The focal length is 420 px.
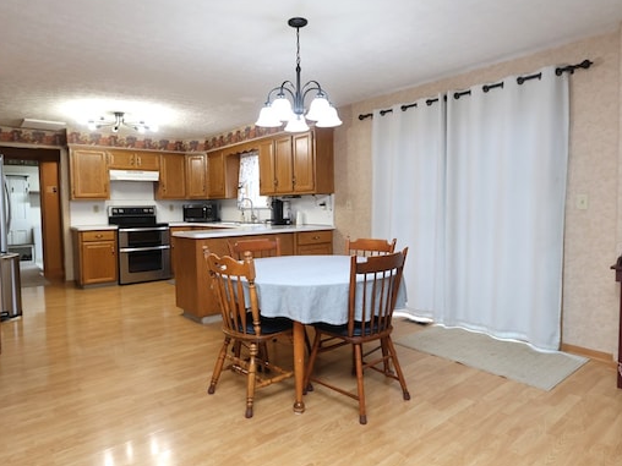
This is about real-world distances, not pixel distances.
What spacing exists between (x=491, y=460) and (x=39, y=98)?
4.81 meters

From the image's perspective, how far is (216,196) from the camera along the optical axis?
21.9 ft

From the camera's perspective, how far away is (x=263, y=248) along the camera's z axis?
128 inches

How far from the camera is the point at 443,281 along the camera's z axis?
3841 millimetres

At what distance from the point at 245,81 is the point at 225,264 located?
2.18 m

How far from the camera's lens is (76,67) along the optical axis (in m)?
3.29

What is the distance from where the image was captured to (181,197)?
6.82 metres

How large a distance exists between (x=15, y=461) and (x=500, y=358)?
2912 mm

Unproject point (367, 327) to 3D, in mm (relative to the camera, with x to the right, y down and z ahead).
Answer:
(321, 533, 2397)

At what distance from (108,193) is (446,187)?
478cm

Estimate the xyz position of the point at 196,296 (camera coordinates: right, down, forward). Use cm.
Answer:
(-108, 60, 395)

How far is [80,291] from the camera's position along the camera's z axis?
18.2 ft

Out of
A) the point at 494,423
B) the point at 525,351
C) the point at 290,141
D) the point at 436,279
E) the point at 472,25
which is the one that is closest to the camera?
the point at 494,423

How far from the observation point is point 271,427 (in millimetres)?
2146

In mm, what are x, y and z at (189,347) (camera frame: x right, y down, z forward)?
(-963, 908, 3311)

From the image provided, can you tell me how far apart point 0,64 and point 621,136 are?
4434 mm

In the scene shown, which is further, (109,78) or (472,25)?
(109,78)

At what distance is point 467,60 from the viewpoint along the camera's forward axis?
3343mm

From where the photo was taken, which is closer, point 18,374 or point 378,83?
point 18,374

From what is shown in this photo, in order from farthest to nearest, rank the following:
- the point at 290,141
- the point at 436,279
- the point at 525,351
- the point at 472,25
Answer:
1. the point at 290,141
2. the point at 436,279
3. the point at 525,351
4. the point at 472,25

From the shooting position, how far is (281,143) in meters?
5.14

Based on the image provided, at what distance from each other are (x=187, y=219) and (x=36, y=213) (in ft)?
14.1

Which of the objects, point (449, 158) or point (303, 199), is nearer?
point (449, 158)
